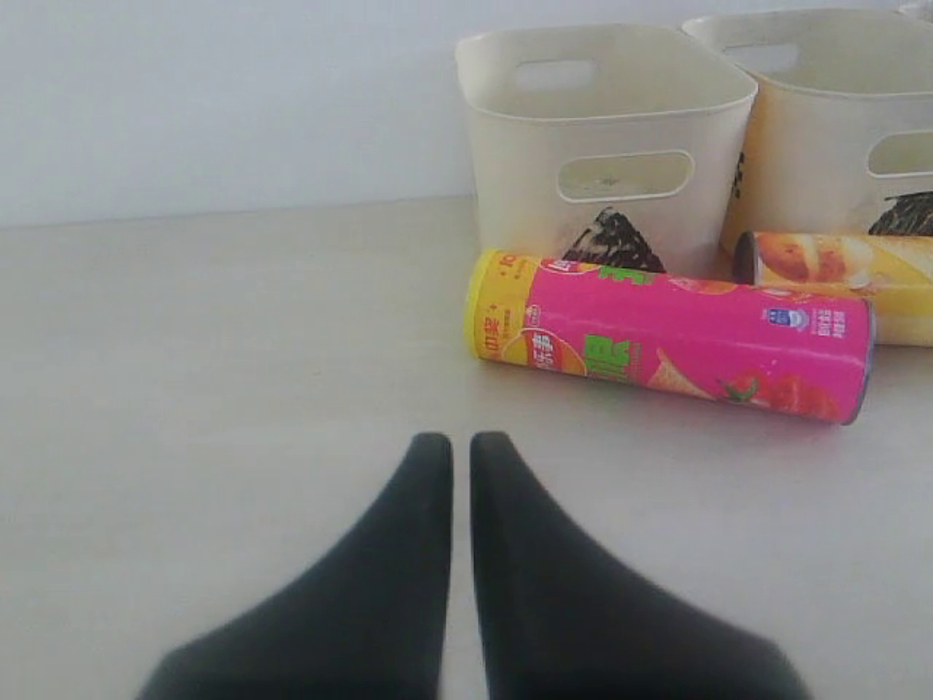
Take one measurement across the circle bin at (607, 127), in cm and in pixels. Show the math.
Actual span ≈ 16.3 cm
Edge pixels: (469, 127), (734, 157)
Apparent span = √((734 - 469)² + (157 - 127)²) = 267 px
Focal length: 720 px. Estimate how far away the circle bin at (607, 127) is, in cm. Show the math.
Distance = focal length × actual span / apparent span = 720 × 16.3 / 267 = 44.0 cm
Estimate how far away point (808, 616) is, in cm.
29.9
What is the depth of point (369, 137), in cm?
66.5
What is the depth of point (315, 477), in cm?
38.0
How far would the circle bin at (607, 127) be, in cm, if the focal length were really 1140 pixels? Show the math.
Distance = focal length × actual span / apparent span = 1140 × 16.3 / 267 = 69.6 cm
